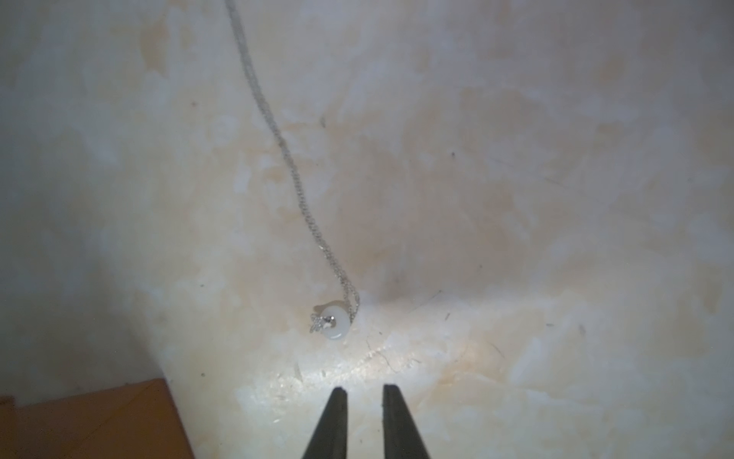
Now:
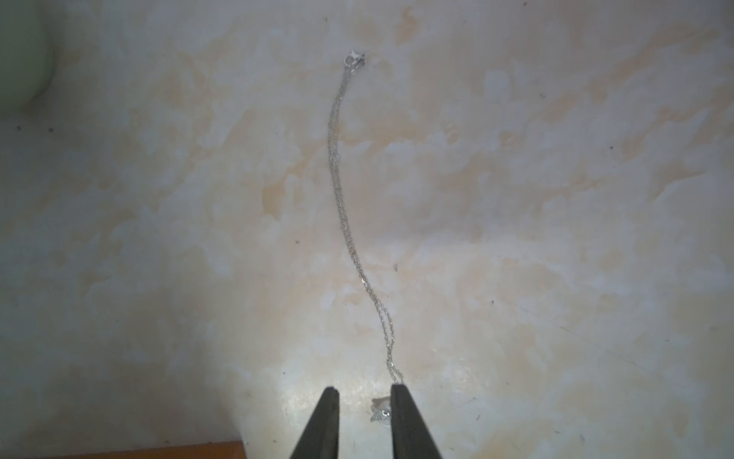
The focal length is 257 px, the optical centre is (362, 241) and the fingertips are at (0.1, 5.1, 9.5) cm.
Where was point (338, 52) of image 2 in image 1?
out of view
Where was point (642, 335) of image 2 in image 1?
[652, 178]
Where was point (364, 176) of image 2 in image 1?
out of view
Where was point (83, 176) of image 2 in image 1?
out of view
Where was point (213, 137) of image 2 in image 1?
out of view
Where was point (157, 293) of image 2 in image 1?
[34, 197]
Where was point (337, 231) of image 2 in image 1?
[241, 80]
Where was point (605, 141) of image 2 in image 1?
out of view
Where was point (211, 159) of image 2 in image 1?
out of view
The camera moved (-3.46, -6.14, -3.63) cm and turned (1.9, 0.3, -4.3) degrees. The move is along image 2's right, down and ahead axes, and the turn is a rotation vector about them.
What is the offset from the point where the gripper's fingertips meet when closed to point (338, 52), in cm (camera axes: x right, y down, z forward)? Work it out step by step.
In image 1: out of view, so can't triangulate
Estimated depth ≈ 14.1 cm
Right of the camera ≈ -1.4 cm
Down from the camera ≈ -9.7 cm
Offset = (right, down, depth) - fingertips = (-1.4, -9.7, 14.1) - (0.1, 5.1, 9.5) = (-1.5, -14.8, 4.6) cm
Between the fingers? no
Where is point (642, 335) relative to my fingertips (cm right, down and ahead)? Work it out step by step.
In image 1: (652, 178)
Lens distortion: small
Corrected for the turn = (652, 178) rotated by (-1.9, -0.3, 4.3) degrees = (651, 209)
Parallax in y = 209 - 335 = -126 px
Pixels from centre = 209 - 241 = -32 px
Depth = (focal length * move down - pixels from centre * move ahead) / parallax = (257 * (-6.14) - (-32) * (-3.63)) / (-126) = (-1577.98 - 116.16) / (-126) = -1694.14 / (-126) = 13.4 cm
Right of the camera ≈ 14.6 cm
Down from the camera ≈ 4.6 cm
Offset = (right, down, depth) - fingertips = (14.6, 4.6, 13.4) - (0.1, 5.1, 9.5) = (14.5, -0.5, 3.9) cm
Between the fingers? no
